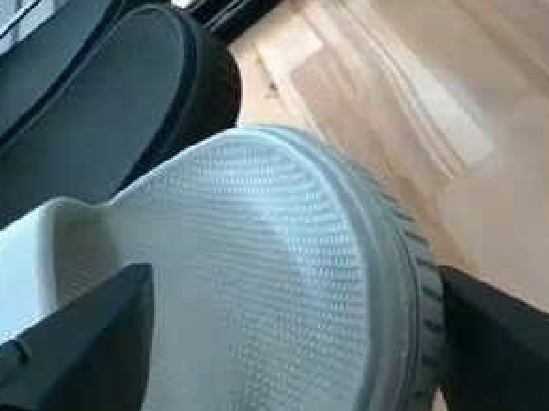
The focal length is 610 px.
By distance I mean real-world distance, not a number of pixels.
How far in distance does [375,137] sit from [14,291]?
291mm

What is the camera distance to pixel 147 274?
10.0cm

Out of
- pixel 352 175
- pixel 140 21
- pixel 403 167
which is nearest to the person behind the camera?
pixel 352 175

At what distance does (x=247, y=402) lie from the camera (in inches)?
4.47

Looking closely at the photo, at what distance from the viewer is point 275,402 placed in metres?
0.110

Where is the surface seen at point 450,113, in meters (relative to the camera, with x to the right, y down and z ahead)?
(0.101, -0.053, 0.356)

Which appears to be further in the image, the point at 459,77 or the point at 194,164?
the point at 459,77

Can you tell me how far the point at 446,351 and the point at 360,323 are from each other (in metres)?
0.014

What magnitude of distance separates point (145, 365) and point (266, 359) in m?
0.026

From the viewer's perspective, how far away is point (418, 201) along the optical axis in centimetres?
33.9

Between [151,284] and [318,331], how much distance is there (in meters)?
0.031

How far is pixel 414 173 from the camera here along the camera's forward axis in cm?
34.9

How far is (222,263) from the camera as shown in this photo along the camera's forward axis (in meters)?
0.124

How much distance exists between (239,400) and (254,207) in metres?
0.037

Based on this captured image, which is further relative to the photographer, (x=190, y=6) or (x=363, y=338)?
(x=190, y=6)

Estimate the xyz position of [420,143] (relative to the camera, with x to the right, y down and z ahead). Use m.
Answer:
(0.084, -0.036, 0.358)

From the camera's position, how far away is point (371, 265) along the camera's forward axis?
10.5 cm

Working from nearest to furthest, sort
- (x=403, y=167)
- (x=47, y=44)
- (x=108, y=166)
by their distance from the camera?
(x=108, y=166), (x=47, y=44), (x=403, y=167)

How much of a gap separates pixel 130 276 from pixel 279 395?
3.5 centimetres

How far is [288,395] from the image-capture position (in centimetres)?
10.9

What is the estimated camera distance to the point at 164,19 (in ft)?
0.671

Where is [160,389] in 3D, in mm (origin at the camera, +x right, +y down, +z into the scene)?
(-23, 37, 122)

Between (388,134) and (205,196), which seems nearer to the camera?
(205,196)
